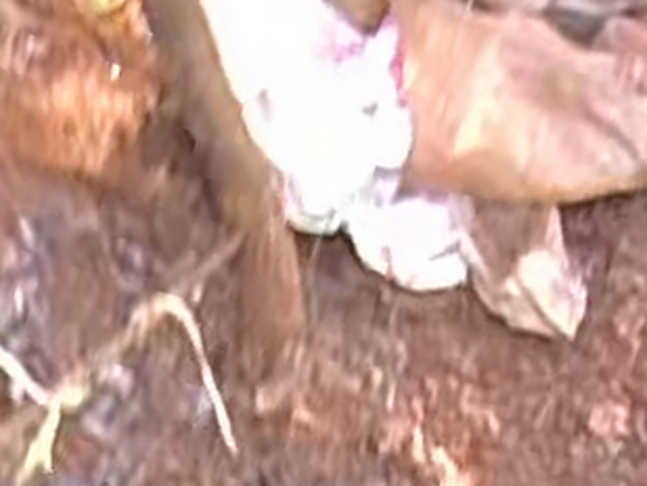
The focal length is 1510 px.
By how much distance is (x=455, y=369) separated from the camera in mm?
1192

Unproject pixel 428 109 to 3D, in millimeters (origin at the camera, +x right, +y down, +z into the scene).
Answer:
(77, -97, 1104)

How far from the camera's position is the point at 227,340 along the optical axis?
3.858ft

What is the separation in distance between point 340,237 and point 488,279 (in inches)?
4.87

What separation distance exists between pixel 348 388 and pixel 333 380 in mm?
14

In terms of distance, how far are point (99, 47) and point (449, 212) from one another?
32.1 cm

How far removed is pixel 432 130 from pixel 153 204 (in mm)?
246

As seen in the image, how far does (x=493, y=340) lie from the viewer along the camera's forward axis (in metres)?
1.201

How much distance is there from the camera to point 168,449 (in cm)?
111.3

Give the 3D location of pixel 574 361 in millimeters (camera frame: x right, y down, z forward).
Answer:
(198, 93, 1199)

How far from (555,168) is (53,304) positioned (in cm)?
40.3

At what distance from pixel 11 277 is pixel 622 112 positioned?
0.490 meters

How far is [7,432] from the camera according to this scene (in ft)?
3.436

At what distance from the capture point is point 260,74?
1235mm

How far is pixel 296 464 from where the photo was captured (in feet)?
3.702

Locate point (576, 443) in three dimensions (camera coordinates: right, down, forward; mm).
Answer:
(195, 154, 1172)

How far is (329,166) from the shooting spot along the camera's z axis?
3.785 ft

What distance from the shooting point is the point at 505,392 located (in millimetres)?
1189
